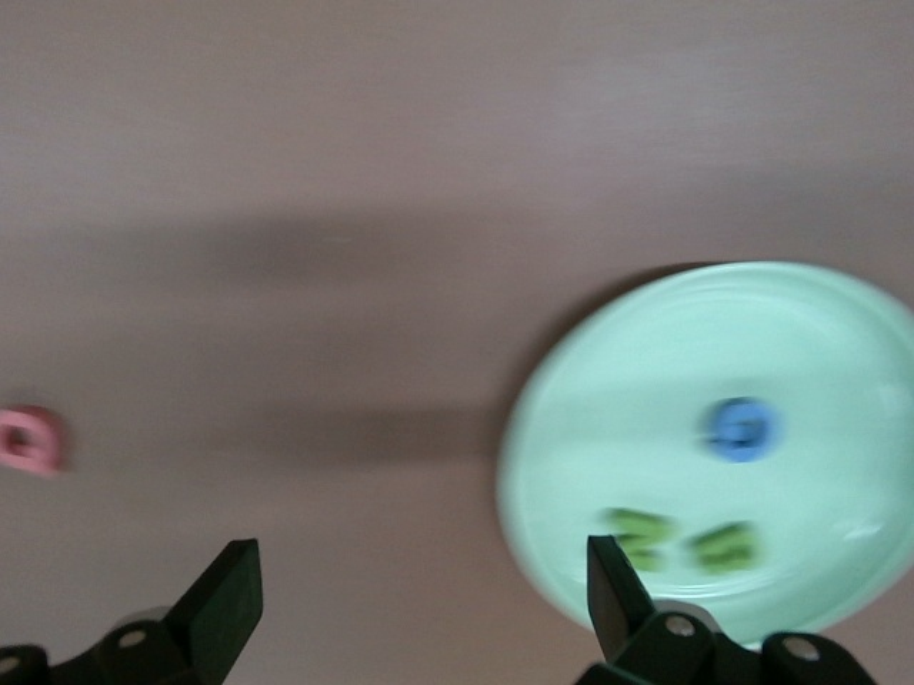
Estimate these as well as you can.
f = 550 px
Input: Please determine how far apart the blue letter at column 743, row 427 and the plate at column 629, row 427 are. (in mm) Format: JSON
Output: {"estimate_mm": 54}
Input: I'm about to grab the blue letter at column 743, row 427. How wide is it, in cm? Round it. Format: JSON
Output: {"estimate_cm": 3}
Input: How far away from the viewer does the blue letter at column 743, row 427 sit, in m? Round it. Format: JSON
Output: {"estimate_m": 0.26}
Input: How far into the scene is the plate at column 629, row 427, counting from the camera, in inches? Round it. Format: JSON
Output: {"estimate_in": 11}
